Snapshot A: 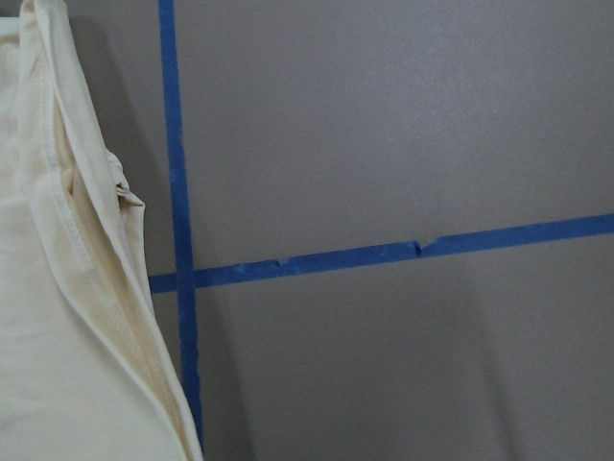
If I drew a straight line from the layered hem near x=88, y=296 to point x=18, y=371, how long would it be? ~56 mm
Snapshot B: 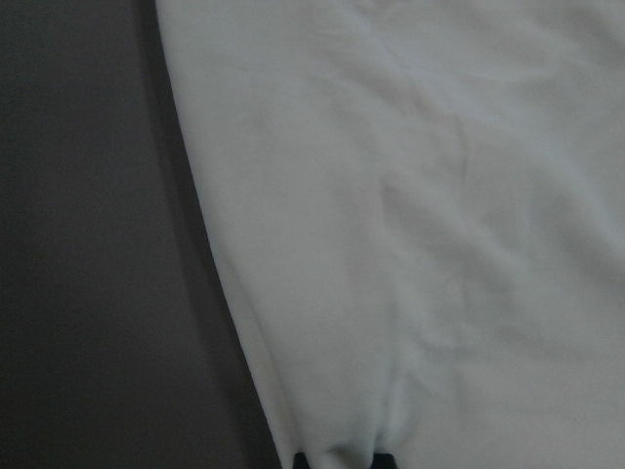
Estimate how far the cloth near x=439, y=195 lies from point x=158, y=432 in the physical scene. ~133 mm
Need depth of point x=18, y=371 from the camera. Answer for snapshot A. ~235 mm
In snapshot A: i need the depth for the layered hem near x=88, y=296 ~233 mm
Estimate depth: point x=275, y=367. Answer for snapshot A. ~231 mm
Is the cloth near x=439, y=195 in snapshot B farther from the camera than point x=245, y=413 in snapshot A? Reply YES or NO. NO
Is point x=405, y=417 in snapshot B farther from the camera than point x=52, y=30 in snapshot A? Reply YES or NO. NO
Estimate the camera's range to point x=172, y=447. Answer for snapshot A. ~220 mm
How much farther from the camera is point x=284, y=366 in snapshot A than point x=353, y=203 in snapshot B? 55 mm
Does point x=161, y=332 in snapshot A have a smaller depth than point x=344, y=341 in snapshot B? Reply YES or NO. NO
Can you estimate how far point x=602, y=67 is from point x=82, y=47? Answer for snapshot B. ~219 mm
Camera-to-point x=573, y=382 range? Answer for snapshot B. ~174 mm
